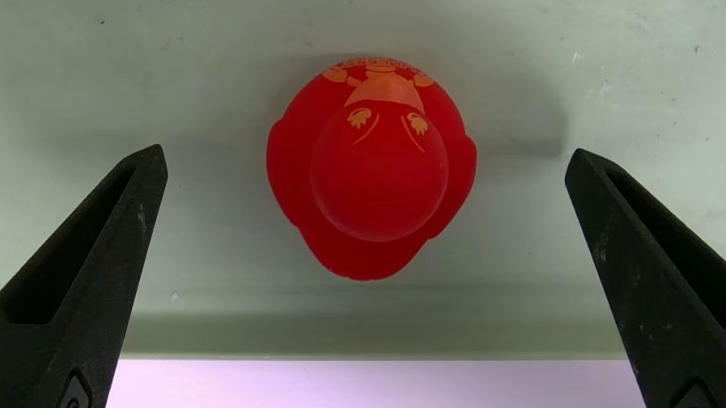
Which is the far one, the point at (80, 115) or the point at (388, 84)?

point at (80, 115)

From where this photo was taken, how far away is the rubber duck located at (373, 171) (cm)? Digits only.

9.0

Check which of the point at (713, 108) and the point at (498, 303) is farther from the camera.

point at (498, 303)

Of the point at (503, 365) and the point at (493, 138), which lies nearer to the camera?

point at (493, 138)

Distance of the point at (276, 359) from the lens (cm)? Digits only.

15.8

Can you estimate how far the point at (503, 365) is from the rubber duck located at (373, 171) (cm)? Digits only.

11.1

